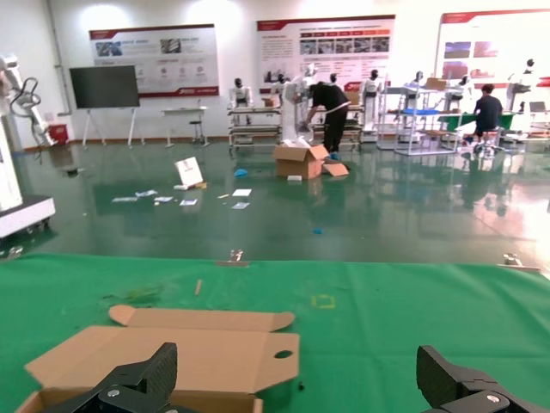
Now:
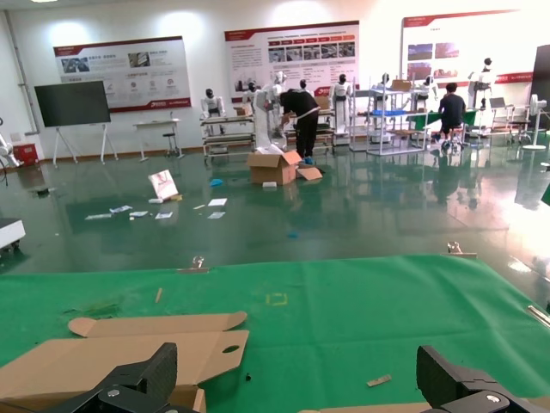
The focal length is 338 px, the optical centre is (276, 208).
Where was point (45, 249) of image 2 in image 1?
[72, 228]
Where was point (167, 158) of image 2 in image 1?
[192, 146]
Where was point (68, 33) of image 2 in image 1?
[103, 17]
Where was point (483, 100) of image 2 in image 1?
[522, 103]
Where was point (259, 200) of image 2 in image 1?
[283, 193]
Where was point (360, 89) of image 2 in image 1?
[392, 85]
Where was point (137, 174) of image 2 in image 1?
[163, 159]
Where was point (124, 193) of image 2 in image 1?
[149, 177]
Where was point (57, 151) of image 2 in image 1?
[87, 132]
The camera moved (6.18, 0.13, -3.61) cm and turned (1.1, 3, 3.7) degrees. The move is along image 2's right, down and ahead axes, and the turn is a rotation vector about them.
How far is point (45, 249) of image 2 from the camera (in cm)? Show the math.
Match in image 1: (72, 228)
Lens distortion: small
Corrected for the turn = (72, 228) rotated by (-1.1, -3, -3.7) degrees = (49, 249)
Disparity in x = 49 - 45 = 4 px, too small to triangulate
Depth by eye ≈ 301.0 cm
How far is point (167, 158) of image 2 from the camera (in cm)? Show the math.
Match in image 1: (192, 146)
Lens distortion: small
Corrected for the turn = (192, 146) rotated by (-1.1, -3, -3.7) degrees = (170, 158)
Disparity in x = 170 - 167 = 3 px, too small to triangulate
Depth by eye ≈ 687.4 cm
